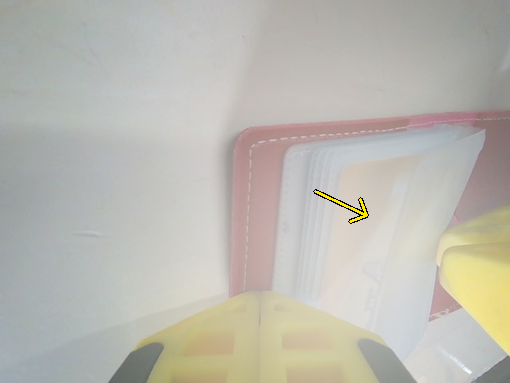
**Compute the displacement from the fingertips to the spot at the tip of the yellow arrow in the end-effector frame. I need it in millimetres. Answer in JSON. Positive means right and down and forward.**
{"right_mm": 32, "down_mm": -24, "forward_mm": 14}

